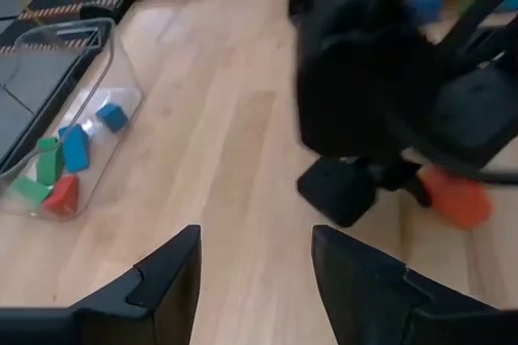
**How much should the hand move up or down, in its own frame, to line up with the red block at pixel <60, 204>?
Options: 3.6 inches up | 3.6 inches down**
3.6 inches down

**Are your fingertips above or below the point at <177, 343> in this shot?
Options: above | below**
above

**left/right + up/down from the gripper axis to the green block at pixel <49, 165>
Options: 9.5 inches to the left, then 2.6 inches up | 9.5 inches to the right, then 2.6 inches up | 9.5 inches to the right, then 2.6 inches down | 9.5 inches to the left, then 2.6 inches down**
9.5 inches to the left, then 2.6 inches down

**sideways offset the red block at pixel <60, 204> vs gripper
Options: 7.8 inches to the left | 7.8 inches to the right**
7.8 inches to the left

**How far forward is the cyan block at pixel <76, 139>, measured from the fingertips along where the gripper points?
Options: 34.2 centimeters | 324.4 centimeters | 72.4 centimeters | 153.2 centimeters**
34.2 centimeters

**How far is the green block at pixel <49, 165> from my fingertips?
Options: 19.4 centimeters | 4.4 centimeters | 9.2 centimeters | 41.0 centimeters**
41.0 centimeters

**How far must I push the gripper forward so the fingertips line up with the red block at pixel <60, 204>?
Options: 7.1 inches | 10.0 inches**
10.0 inches

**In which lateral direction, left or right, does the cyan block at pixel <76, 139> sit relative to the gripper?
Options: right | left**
left

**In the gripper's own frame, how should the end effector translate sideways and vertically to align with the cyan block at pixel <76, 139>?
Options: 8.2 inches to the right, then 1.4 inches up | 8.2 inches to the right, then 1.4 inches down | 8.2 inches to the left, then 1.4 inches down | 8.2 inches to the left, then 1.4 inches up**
8.2 inches to the left, then 1.4 inches down

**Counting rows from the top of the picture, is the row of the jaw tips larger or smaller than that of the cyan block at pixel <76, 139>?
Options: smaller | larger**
larger

